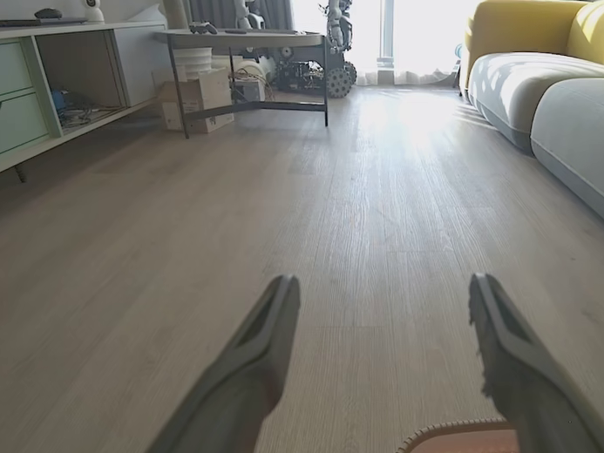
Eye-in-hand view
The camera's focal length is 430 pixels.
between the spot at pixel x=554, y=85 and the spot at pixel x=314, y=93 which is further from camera The spot at pixel x=314, y=93 is deeper.
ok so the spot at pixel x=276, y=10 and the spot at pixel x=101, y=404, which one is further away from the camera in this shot The farther one is the spot at pixel x=276, y=10.
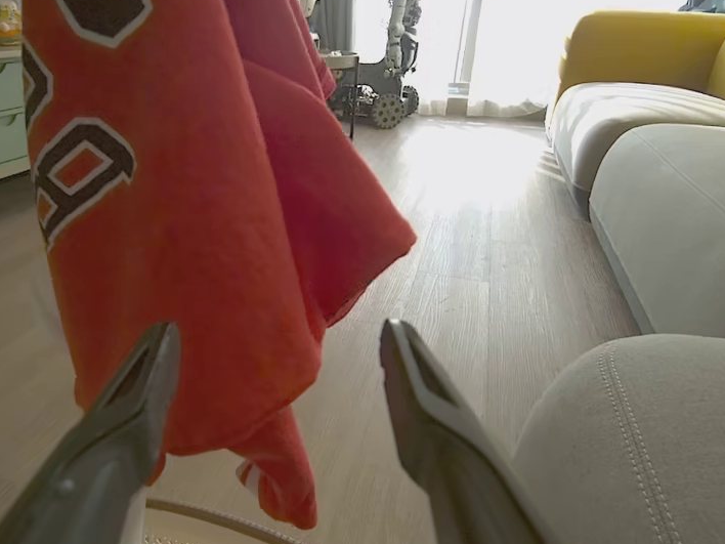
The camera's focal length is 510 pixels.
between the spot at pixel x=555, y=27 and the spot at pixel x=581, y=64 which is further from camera The spot at pixel x=555, y=27 is deeper.
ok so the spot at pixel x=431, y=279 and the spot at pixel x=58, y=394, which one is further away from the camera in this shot The farther one is the spot at pixel x=431, y=279.
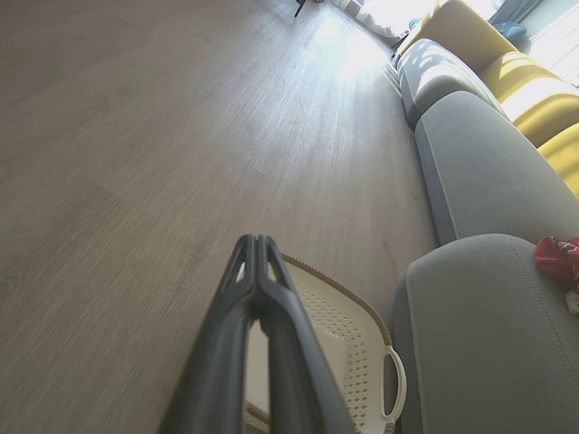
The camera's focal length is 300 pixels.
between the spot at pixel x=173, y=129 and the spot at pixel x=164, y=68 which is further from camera The spot at pixel x=164, y=68 is deeper.
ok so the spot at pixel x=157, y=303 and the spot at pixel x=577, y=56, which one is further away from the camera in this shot The farther one is the spot at pixel x=577, y=56.
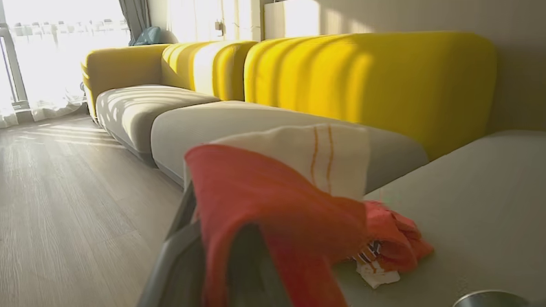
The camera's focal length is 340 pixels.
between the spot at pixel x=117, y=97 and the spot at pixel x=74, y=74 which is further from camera The spot at pixel x=74, y=74 is deeper.
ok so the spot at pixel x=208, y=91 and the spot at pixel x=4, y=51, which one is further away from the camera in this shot The farther one is the spot at pixel x=4, y=51.
